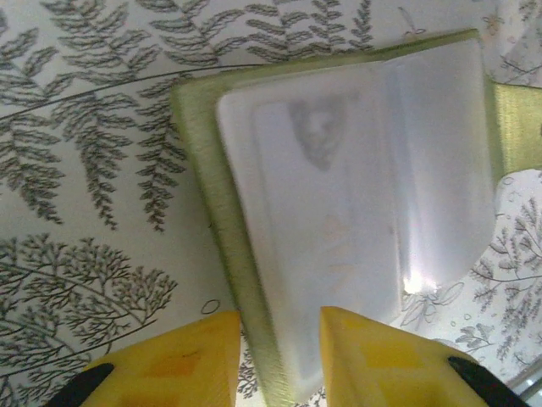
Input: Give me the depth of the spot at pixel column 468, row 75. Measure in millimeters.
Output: 141
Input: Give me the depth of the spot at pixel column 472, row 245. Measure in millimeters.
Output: 155
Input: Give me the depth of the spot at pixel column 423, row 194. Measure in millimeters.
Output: 134
